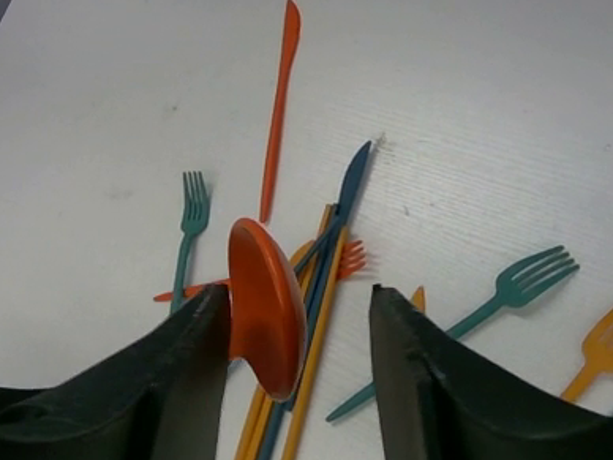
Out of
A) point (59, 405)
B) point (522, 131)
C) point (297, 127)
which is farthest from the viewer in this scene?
point (297, 127)

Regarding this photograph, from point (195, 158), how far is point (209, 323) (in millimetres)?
394

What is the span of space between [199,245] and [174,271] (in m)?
0.029

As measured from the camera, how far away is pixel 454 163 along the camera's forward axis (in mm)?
409

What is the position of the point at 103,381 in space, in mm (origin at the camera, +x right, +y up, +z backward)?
(-29, -21, -88)

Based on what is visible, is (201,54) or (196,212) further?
(201,54)

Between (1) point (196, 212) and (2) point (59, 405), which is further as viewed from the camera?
(1) point (196, 212)

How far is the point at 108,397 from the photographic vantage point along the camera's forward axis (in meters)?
0.081

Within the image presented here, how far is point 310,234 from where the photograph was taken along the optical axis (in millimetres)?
439

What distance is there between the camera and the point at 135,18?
0.574 m

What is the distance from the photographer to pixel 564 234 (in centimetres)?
36.9

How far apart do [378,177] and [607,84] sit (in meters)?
0.154

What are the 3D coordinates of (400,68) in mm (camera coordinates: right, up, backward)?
(67, 115, -443)

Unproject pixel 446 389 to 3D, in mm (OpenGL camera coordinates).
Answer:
(18, -21, -82)

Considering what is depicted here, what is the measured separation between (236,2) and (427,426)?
0.503 m

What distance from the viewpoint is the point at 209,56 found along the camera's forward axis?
0.522 m

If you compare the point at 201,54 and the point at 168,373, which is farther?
the point at 201,54

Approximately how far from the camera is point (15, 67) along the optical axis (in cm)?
63.4

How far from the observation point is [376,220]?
1.382 ft

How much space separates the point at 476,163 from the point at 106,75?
1.161 ft

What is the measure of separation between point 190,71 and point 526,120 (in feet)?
0.923

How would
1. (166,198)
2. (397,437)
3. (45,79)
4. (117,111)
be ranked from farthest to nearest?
(45,79) > (117,111) > (166,198) > (397,437)

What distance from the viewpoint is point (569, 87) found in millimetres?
389
